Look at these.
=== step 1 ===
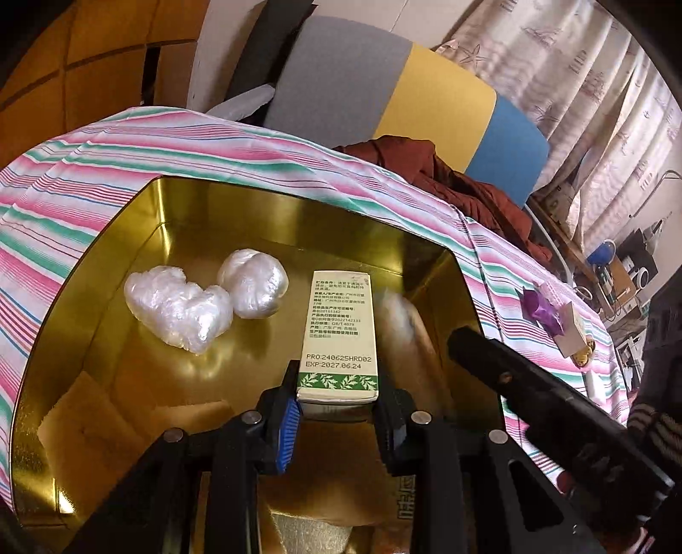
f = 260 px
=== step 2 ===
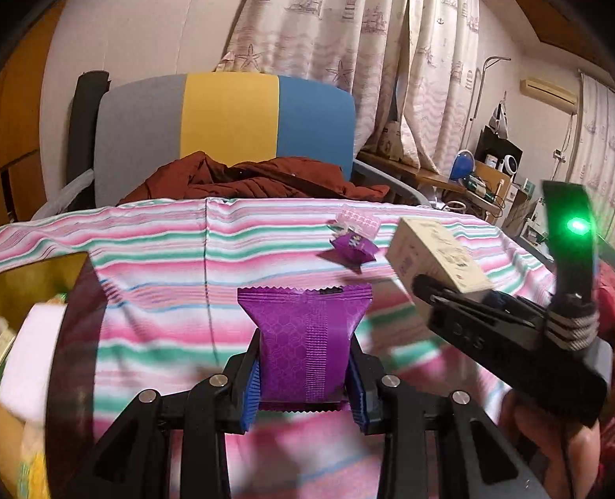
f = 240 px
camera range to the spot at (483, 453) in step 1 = 0.060 m
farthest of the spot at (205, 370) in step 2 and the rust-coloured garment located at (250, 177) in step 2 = the rust-coloured garment located at (250, 177) in step 2
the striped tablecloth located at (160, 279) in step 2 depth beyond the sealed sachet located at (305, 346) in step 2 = 0.114 m
